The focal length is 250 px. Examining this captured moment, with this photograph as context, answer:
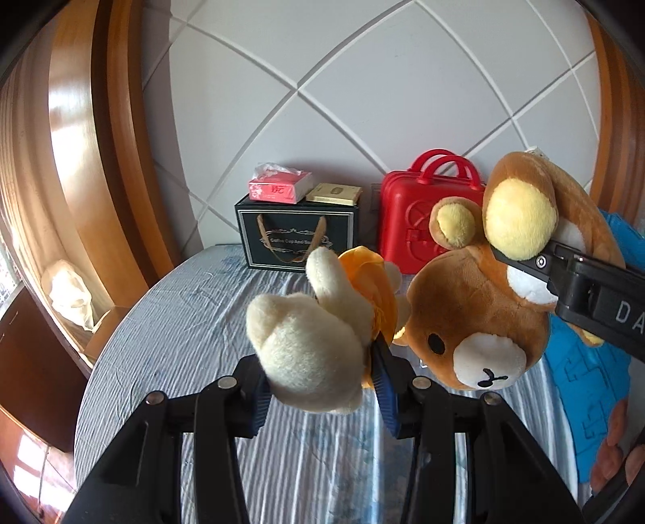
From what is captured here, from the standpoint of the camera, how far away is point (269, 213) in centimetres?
49.6

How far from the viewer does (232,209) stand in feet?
2.14

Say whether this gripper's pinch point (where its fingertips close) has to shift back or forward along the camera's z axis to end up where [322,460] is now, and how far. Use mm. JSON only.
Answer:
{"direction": "forward", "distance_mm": 126}

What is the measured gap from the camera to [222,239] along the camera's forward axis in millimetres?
710

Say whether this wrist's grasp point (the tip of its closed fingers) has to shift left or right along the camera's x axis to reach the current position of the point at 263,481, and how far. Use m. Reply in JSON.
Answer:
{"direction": "left", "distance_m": 0.076}

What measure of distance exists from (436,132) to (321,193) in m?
0.34

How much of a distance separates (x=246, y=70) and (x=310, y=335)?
0.64 metres

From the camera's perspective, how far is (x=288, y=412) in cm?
31.7

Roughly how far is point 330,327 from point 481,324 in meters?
0.08

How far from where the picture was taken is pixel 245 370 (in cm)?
8.6

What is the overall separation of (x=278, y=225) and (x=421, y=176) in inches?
12.28

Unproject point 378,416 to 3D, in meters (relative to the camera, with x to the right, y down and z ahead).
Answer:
(0.080, 0.207, 0.305)

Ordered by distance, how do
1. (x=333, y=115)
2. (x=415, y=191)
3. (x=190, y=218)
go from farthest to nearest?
(x=190, y=218), (x=333, y=115), (x=415, y=191)

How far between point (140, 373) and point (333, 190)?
539 mm

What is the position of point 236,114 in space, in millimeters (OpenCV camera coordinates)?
(-214, -389, 496)

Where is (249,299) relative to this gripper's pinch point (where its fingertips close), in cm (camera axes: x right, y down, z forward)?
(-15.7, 2.4, 38.2)

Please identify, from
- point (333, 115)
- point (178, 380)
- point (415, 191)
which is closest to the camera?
point (178, 380)

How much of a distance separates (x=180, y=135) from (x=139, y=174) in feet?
0.50

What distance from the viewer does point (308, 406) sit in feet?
0.29

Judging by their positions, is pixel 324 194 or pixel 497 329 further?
pixel 324 194

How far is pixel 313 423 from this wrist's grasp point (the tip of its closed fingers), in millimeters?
248

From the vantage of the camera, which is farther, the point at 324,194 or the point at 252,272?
the point at 252,272

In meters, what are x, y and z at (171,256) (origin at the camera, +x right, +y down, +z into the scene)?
(-0.456, -0.047, 0.648)

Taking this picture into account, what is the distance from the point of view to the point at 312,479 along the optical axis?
23.4 cm

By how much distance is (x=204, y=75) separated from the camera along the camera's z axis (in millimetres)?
426

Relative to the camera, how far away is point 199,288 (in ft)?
1.79

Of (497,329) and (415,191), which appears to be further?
(415,191)
